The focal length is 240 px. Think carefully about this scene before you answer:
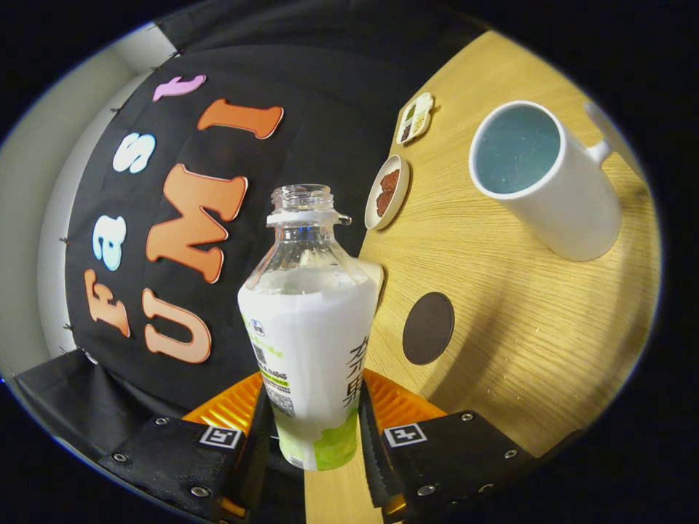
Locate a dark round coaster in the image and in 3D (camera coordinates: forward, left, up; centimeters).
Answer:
(427,328), at (24.1, -8.6, -8.1)

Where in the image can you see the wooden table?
(527, 349)

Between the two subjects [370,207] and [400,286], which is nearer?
[400,286]

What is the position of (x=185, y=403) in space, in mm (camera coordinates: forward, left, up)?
(624, 640, -664)

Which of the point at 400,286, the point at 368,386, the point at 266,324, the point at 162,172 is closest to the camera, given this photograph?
the point at 266,324

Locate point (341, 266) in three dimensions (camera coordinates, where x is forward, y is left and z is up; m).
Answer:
(0.092, 0.003, -0.002)

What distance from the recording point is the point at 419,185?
1.272 ft

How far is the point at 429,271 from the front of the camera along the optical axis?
0.933ft

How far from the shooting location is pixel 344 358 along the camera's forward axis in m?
0.087

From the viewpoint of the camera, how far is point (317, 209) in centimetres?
9.2

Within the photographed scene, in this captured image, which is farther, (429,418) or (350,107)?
(350,107)

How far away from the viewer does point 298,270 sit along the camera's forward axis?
3.34 inches

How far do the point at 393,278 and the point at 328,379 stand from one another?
292mm

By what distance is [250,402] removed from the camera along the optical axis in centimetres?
8.8

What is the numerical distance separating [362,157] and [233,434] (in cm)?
73.6

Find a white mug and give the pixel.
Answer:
[545,183]

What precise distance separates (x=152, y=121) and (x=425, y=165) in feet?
3.195

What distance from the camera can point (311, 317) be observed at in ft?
0.251

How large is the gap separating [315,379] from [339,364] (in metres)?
0.012

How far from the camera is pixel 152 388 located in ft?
1.934

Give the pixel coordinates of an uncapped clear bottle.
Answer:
(309, 342)
